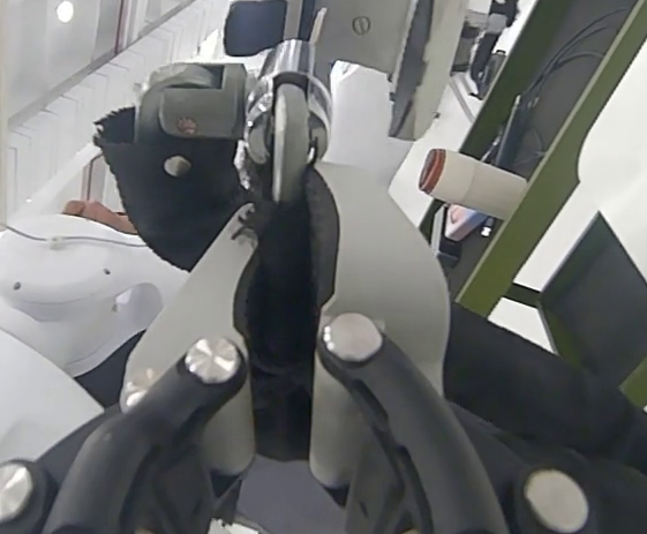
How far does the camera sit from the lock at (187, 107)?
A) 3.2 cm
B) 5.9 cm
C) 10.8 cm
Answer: C
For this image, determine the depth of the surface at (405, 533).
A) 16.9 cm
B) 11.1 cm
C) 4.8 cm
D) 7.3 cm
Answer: D
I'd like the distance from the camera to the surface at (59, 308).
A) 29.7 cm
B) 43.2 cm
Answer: B
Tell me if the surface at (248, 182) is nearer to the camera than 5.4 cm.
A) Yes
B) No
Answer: B
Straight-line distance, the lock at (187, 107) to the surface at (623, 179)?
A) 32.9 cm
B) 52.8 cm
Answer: B
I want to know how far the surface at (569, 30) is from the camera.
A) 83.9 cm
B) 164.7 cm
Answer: A
